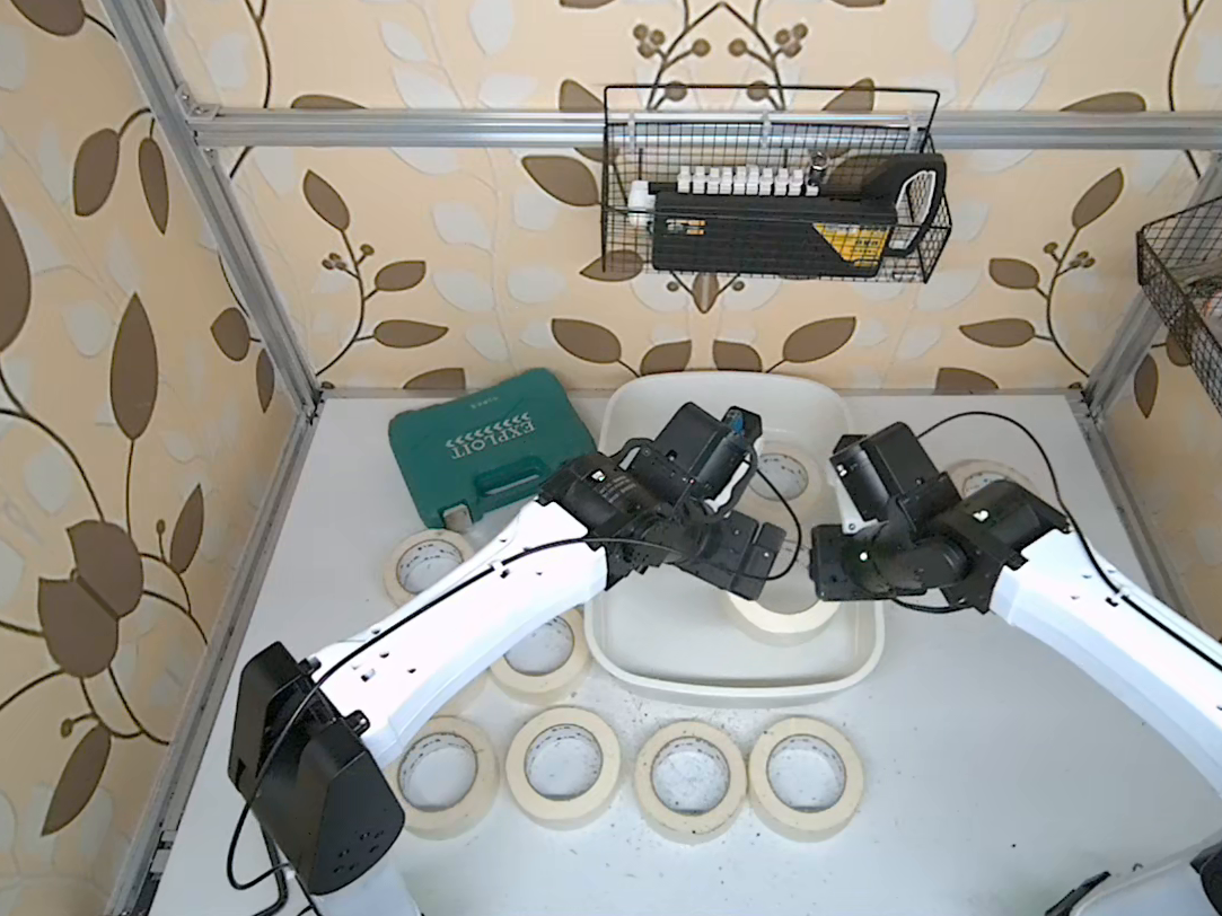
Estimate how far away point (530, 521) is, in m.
0.531
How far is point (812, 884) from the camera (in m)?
0.817
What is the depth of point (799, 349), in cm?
120.7
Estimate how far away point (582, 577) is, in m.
0.515
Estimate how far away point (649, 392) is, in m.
1.133
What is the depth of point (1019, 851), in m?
0.833
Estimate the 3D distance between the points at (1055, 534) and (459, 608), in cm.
38.3
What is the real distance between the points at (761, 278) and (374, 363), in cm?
58.0
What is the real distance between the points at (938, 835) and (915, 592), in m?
0.285
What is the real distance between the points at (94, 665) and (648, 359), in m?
0.769
